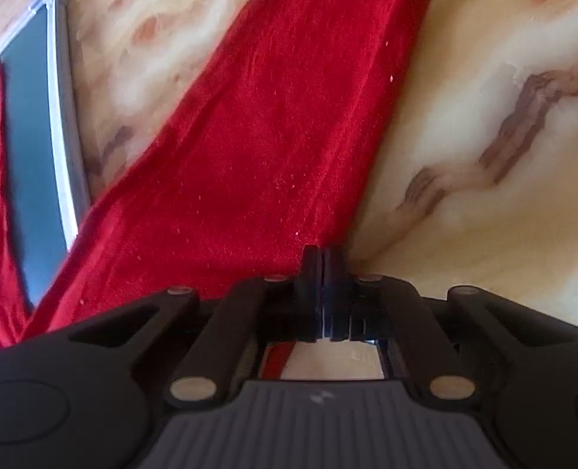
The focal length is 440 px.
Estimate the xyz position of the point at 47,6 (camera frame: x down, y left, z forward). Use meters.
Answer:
(-0.218, 0.253, 0.354)

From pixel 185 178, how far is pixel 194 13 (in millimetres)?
126

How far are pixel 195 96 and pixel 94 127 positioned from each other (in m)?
0.100

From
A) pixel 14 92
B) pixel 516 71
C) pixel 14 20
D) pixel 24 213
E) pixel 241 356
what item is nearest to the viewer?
pixel 241 356

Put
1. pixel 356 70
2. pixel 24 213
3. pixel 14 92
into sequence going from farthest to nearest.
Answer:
pixel 14 92
pixel 24 213
pixel 356 70

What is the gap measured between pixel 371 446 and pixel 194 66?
23.8 cm

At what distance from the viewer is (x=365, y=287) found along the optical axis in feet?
0.347

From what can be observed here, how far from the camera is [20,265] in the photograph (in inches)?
10.06

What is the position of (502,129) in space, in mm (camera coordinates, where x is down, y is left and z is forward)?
(-40, -85, 156)

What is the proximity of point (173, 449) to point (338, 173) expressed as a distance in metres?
0.139

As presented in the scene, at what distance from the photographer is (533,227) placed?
14.4 cm

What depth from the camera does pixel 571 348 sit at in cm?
6.4

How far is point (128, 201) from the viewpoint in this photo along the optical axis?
0.211 m

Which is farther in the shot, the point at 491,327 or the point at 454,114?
the point at 454,114

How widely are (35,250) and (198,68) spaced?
15.6cm

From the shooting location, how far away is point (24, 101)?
31.3cm

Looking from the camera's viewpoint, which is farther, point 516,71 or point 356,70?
point 356,70

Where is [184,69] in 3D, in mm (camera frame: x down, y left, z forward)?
(-97, 64, 245)

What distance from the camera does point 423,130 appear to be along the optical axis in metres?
0.171

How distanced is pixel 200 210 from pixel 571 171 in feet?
0.521

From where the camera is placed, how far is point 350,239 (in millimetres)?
175

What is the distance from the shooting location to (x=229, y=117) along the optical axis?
21.0cm

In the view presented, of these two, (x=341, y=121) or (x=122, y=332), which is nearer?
(x=122, y=332)
